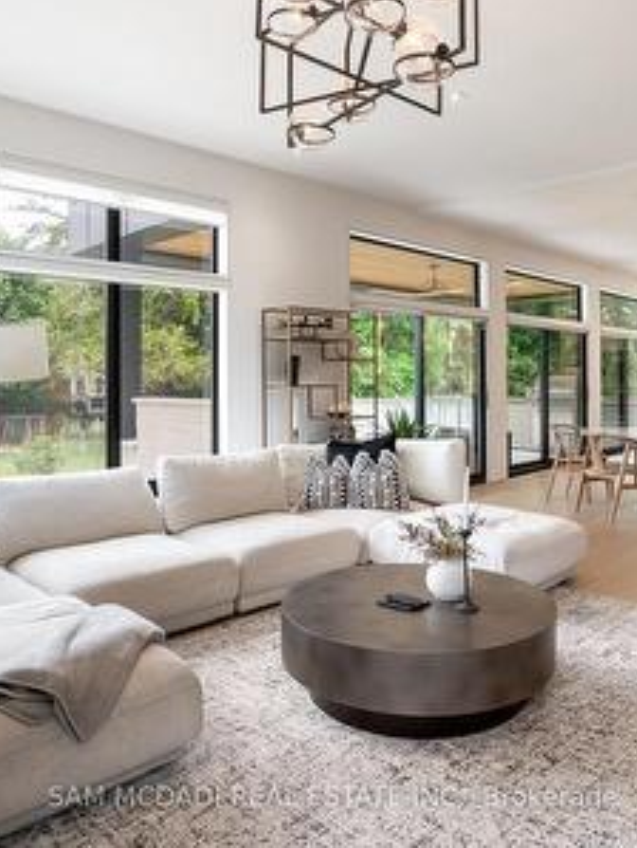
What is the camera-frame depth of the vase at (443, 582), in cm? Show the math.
Opposite edges: (445, 558), (445, 602)
True span across the view ≈ 17.9 cm
Apparent span = 602 - 558 = 44 px
Focal length ≈ 700 px
Distance from the camera = focal length × true span / apparent span = 700 × 17.9 / 44 = 284.8 cm
